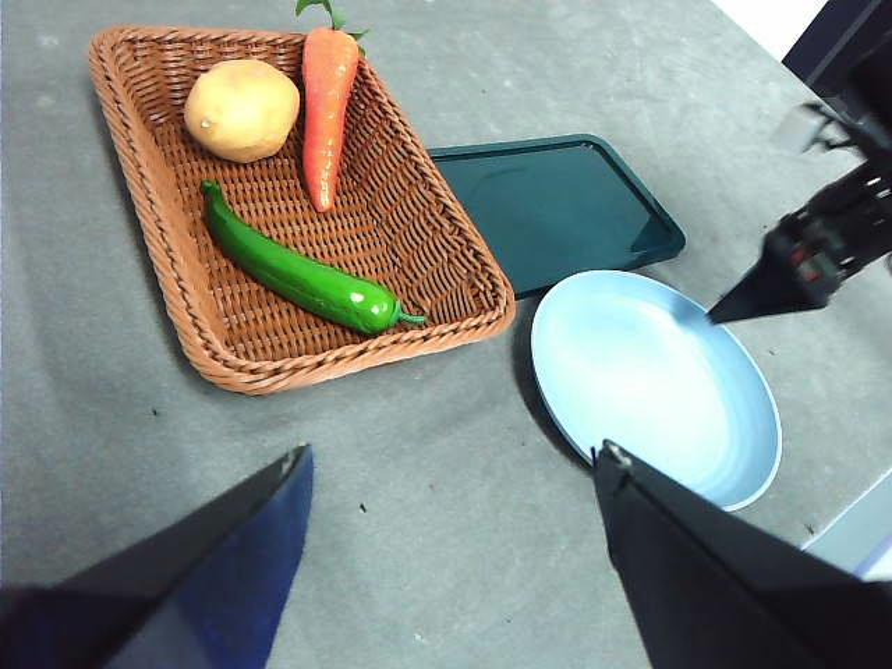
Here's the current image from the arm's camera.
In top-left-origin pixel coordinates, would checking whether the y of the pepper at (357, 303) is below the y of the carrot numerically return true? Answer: No.
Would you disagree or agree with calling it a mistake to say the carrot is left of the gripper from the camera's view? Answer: Disagree.
